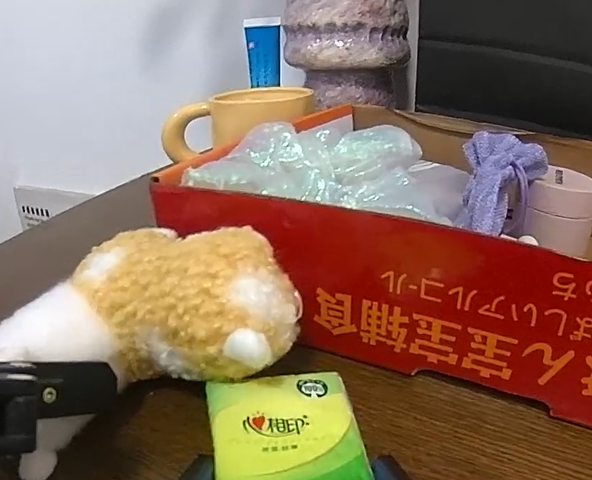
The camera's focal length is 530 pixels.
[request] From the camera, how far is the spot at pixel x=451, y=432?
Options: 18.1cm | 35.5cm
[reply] 18.1cm
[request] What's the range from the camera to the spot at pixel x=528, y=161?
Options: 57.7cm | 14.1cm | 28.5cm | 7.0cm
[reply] 28.5cm
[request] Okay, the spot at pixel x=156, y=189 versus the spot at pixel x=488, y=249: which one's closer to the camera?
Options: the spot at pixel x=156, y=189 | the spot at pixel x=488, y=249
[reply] the spot at pixel x=488, y=249
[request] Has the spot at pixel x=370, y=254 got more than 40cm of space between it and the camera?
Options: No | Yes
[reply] No
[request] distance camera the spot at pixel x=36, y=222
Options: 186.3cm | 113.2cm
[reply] 113.2cm
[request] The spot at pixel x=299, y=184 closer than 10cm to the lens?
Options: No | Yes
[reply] No
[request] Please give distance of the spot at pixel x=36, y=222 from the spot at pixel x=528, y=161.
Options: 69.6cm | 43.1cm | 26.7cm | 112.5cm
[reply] 112.5cm
